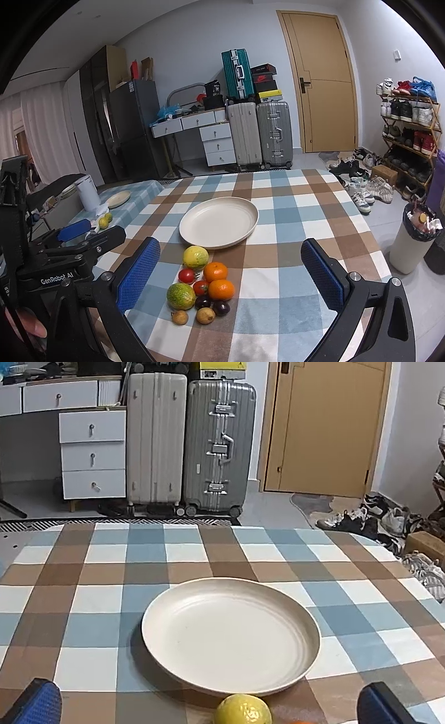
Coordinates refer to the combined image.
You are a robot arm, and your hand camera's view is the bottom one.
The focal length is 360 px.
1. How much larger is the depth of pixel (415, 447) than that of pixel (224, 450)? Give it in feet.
1.3 ft.
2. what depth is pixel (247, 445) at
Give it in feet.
6.1 ft.
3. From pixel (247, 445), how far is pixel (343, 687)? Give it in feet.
5.4 ft.
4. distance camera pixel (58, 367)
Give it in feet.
5.5 ft.
